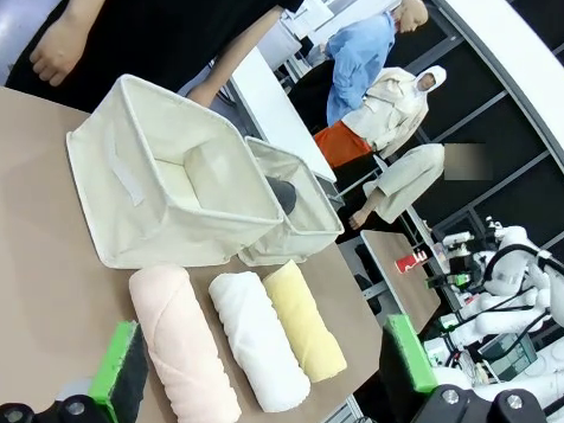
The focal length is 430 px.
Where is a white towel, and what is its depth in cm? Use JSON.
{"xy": [262, 351], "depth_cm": 57.0}
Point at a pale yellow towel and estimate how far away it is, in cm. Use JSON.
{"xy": [318, 351], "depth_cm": 69.5}
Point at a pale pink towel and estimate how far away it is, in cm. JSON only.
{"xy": [183, 351], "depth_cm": 45.2}
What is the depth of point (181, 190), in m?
0.739
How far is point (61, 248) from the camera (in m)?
0.463
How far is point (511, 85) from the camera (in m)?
3.495
